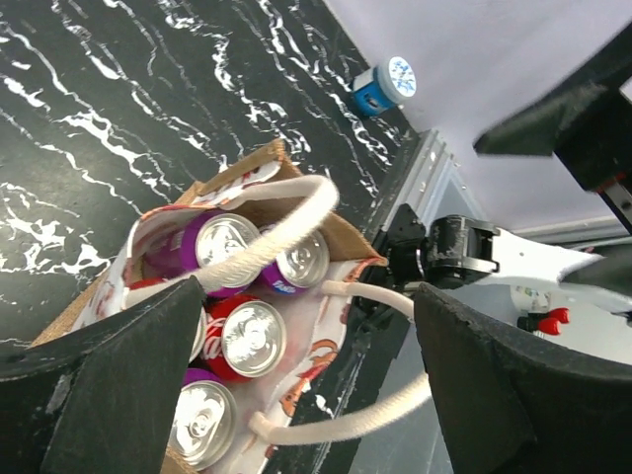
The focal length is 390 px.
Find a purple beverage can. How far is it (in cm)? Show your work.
Location: (299, 269)
Endpoints: (270, 287), (328, 249)
Size in the image = sqrt((328 - 270)**2 + (287 - 249)**2) = 69 px
True size ~ 5.8 cm
Depth = focal length * true size / size in the image = 390 * 5.8 / 69 = 32.8 cm
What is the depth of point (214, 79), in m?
0.42
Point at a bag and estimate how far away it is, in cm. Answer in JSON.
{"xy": [262, 187], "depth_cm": 24.6}
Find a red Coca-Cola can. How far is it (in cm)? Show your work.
Location: (247, 336)
Endpoints: (238, 381), (251, 295)
Size in the image = sqrt((251 - 238)**2 + (381 - 295)**2) = 87 px
True size ~ 6.0 cm
Depth = focal length * true size / size in the image = 390 * 6.0 / 87 = 26.9 cm
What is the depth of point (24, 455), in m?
0.06
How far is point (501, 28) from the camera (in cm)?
54.5
